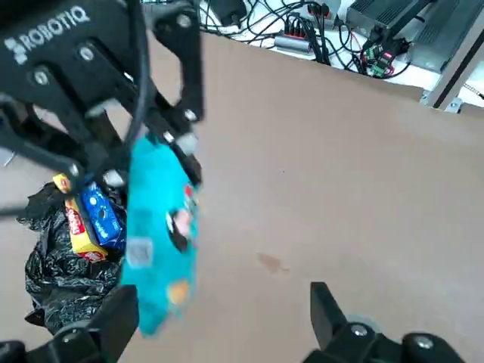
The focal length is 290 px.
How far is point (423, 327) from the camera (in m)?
0.486
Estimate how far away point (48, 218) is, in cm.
72.2
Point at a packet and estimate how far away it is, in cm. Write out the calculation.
Location: (159, 235)
Edges: (153, 333), (168, 145)
Size in pixels = sqrt((168 - 153)^2 + (333 - 145)^2) = 189 px
Actual size: about 11.0 cm
Distance = focal length * actual size / size in pixels = 290 * 11.0 / 189 = 16.9 cm
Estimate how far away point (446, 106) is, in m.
0.592
